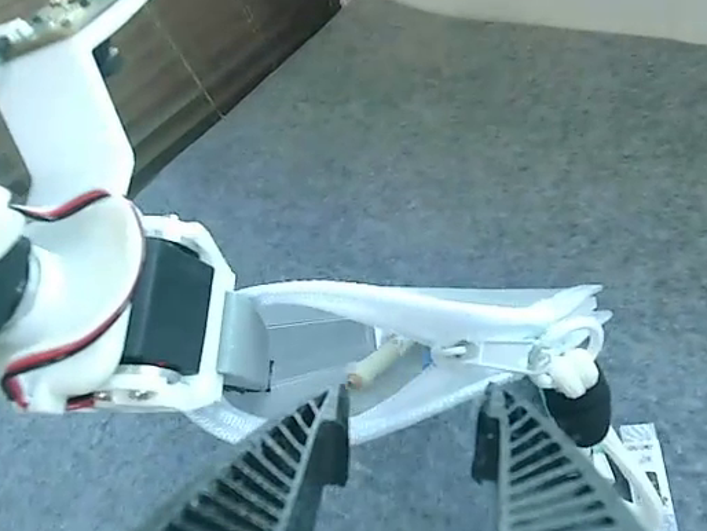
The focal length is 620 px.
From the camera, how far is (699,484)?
269 mm

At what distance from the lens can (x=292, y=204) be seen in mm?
517

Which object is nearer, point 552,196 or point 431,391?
point 431,391

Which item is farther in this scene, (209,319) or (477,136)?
(477,136)

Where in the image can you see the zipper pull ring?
[549, 354]

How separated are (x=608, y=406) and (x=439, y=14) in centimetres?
51.9

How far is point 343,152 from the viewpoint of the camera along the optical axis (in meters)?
0.534

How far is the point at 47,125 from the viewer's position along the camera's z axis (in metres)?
0.169

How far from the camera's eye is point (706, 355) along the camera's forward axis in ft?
0.998

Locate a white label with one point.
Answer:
(659, 509)

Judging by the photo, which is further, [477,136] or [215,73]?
[215,73]

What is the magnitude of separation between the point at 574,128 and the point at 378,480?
28.2 cm

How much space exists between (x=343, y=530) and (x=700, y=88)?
1.212 feet

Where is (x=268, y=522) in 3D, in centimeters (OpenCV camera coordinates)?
(-1.2, 3.8, 9.2)

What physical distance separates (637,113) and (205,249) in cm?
36.4

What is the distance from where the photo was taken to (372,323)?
0.565ft

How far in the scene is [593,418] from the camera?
0.565ft

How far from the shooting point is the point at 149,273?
15.0 cm

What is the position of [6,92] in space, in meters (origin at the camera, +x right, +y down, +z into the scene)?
(-0.090, -0.045, 0.169)
